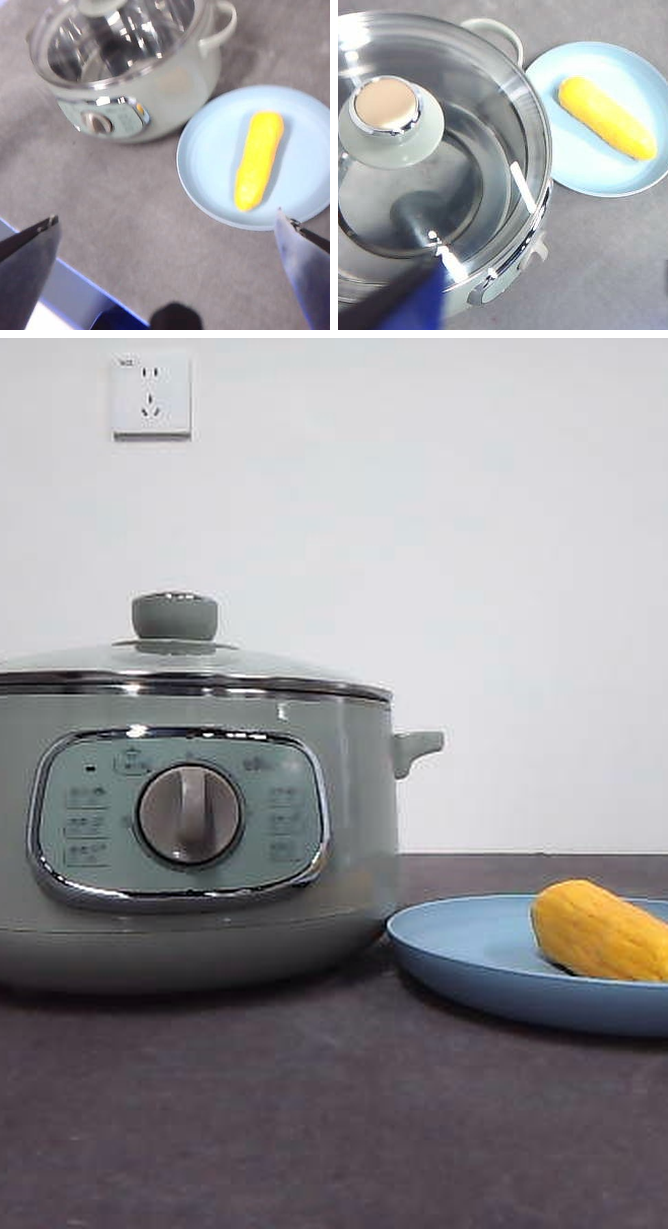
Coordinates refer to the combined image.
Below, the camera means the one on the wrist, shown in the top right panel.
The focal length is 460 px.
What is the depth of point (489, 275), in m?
0.34
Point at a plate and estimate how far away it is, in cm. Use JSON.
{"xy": [578, 167], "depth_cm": 51.8}
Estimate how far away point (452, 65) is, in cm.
40.9
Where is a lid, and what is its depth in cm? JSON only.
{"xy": [385, 146], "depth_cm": 31.6}
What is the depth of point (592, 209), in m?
0.51
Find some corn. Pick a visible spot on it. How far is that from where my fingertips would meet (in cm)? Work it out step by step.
Where the fingertips would meet: pixel (559, 264), depth ≈ 13.3 cm
Corn: pixel (608, 118), depth ≈ 51.4 cm
Forward = object depth - fingertip depth = 51.4 - 13.3 = 38.1 cm
Right of the fingertips ≈ 5.5 cm
Down from the fingertips ≈ -8.6 cm
Total distance = √(forward² + right² + down²) = √(38.1² + 5.5² + (-8.6)²) = 39.4 cm
